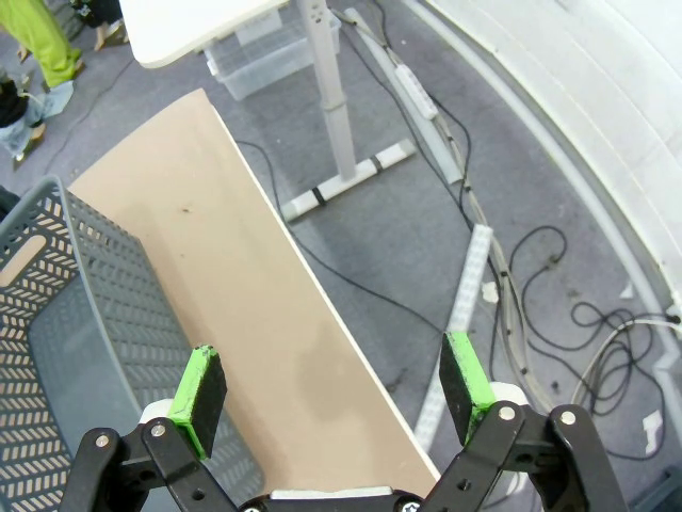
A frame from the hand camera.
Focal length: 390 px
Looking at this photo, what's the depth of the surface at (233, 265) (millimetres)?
334 mm

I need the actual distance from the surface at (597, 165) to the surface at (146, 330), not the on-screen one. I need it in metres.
1.416 m

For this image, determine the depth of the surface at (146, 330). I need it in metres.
0.260 m

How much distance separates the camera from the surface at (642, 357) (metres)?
1.024 m

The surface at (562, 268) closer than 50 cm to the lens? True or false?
false

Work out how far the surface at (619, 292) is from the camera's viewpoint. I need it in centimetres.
109.2 cm

